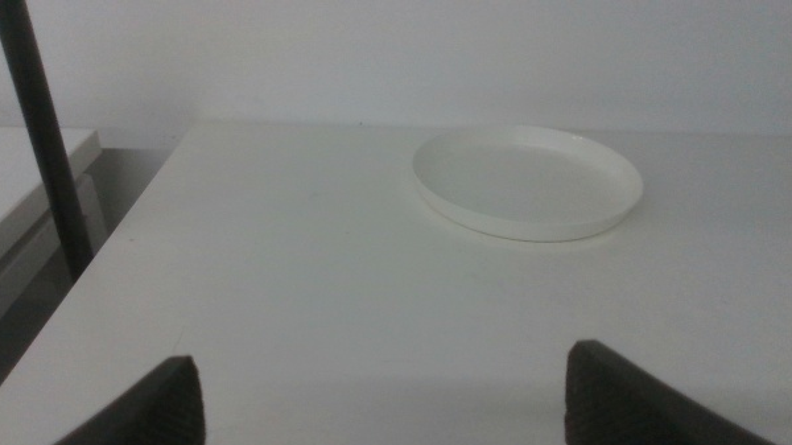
Still short of the dark pole at (40, 132) after the jaws advance 10cm straight ahead? -> yep
how far left-right is the dark pole at (40, 132) relative to the hand
I need it in centimeters. -> left by 21.5cm
